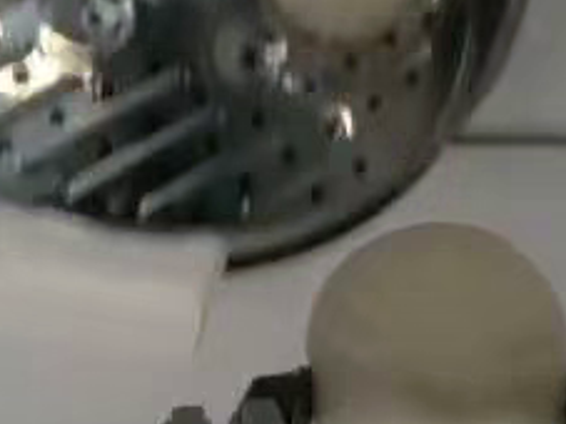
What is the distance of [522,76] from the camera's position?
0.59m

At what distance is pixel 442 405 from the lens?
0.708ft

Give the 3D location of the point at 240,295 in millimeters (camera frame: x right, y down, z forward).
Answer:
(-24, 52, 519)

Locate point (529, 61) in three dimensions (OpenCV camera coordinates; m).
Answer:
(0.186, -0.113, 0.592)

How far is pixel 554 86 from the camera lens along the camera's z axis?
0.59 meters

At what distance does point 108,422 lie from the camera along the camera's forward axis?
1.620 feet

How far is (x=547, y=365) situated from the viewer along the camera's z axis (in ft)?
0.72

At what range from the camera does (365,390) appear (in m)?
0.22

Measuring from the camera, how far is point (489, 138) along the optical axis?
0.57 meters

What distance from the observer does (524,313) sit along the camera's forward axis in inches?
8.75

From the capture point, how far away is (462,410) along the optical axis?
0.21 metres
